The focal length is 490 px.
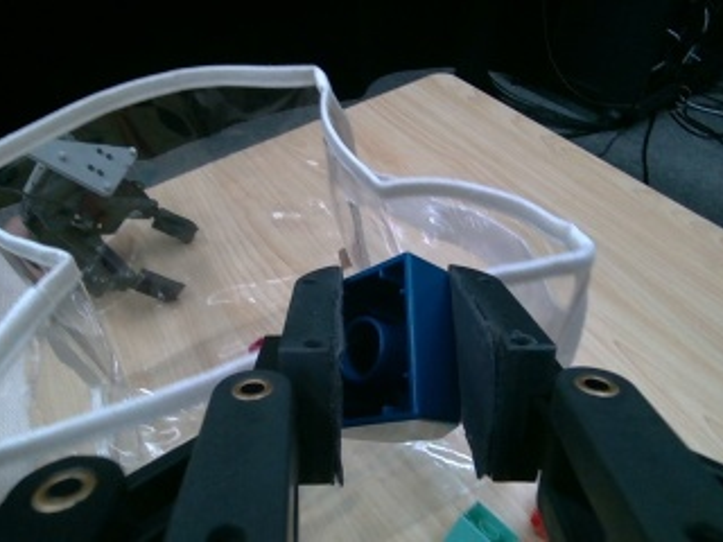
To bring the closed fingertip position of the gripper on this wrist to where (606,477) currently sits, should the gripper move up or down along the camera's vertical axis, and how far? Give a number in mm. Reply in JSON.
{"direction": "down", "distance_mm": 16}

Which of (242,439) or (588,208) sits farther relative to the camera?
(588,208)

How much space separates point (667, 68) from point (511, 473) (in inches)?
75.01

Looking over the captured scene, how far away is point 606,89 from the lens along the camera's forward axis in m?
1.55

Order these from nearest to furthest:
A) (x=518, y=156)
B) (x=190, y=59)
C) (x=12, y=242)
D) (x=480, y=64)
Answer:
(x=12, y=242), (x=518, y=156), (x=190, y=59), (x=480, y=64)

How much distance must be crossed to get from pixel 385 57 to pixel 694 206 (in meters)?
1.01

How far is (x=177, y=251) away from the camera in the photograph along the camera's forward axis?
47.5 cm

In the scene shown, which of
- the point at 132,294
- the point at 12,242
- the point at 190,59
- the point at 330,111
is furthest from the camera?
the point at 190,59

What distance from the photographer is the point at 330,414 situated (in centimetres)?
7.5

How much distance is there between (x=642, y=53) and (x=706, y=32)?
357 millimetres

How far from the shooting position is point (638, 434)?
2.35 inches

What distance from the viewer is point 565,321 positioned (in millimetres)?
203

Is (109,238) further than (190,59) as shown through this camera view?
No

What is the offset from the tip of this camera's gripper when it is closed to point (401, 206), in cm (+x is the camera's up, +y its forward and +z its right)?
(3.6, 11.3, 1.1)

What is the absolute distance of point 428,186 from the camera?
0.21 m

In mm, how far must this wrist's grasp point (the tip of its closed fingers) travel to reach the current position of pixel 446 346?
19

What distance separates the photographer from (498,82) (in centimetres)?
172.3

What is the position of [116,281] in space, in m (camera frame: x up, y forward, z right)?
(-0.008, 0.393, -0.199)

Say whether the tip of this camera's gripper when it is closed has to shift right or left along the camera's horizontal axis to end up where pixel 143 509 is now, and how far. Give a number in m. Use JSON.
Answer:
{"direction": "left", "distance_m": 0.034}

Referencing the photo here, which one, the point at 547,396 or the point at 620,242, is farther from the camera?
the point at 620,242

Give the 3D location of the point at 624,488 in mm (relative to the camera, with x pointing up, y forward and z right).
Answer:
(-23, 52, 28)

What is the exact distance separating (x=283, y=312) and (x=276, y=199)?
0.15 metres

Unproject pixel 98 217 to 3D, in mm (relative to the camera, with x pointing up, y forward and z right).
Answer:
(44, 403, -219)

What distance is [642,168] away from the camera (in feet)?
4.95

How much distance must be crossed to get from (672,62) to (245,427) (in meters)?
1.95

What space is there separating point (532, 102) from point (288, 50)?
846 millimetres

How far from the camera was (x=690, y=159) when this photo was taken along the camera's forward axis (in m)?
1.52
